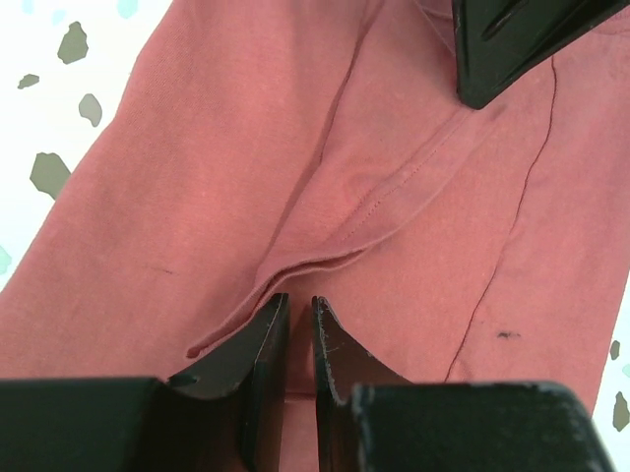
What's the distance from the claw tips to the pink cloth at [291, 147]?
69 millimeters
